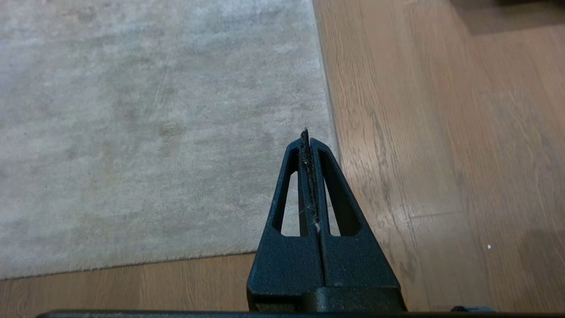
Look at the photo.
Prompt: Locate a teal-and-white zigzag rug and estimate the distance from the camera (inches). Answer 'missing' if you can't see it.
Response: missing

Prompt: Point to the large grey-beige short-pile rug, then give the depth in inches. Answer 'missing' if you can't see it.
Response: 324,88, 30.4 inches

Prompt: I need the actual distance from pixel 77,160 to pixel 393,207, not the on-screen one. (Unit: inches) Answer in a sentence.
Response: I'd say 32.2 inches.

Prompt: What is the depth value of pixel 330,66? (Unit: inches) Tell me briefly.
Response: Approximately 31.4 inches.

